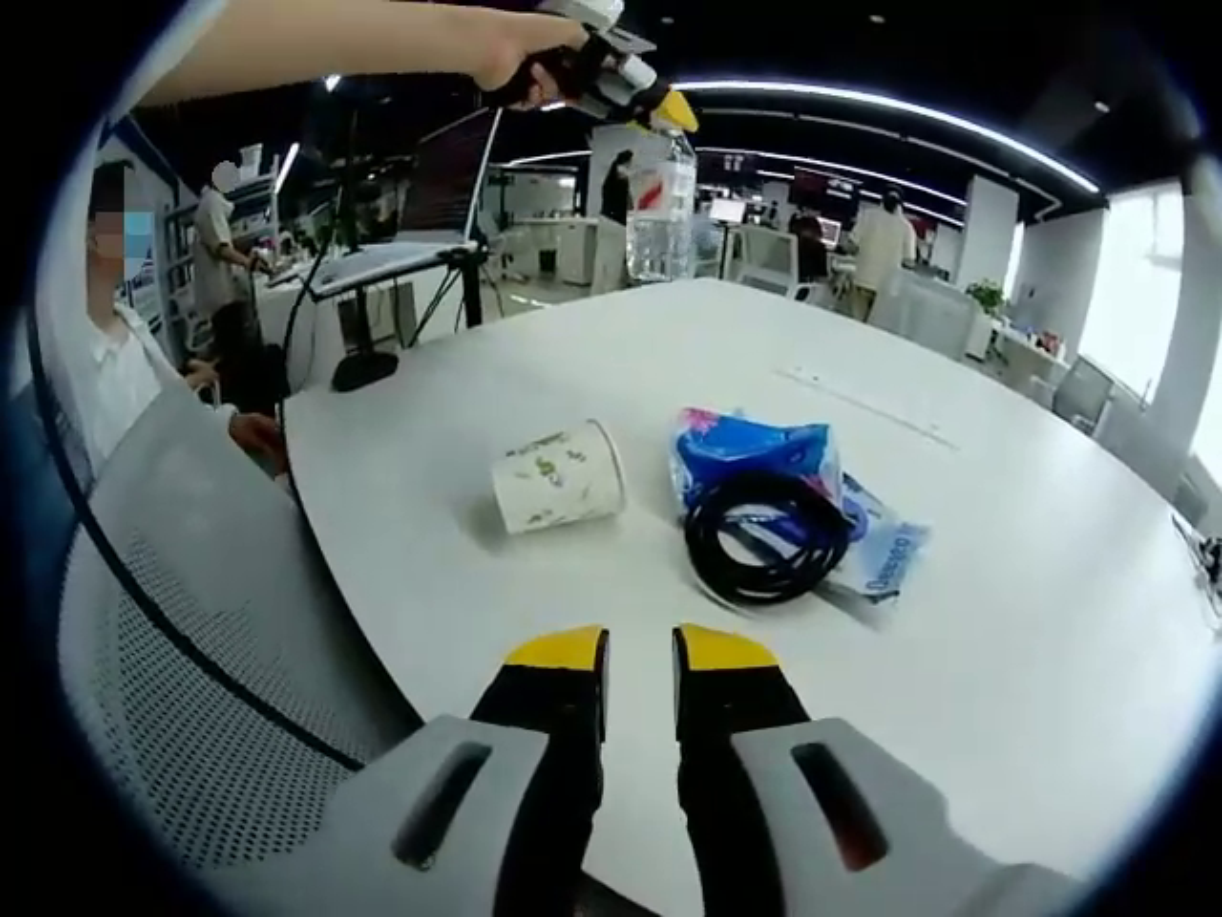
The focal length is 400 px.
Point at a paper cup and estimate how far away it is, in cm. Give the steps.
Position in the image: (562, 478)
Edges: (494, 489), (620, 463)
Apparent span = √((620 − 494)² + (489 − 463)²) = 129 px
Actual span ≈ 8.2 cm
Distance from the camera = focal length × actual span ÷ apparent span = 400 × 8.2 ÷ 129 = 25.4 cm
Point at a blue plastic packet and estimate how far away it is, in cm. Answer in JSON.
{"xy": [715, 444], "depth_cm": 31.4}
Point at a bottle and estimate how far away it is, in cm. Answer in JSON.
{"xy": [663, 190], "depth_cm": 30.9}
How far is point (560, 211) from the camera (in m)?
4.607
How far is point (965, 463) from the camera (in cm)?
39.0
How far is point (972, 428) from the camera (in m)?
0.476
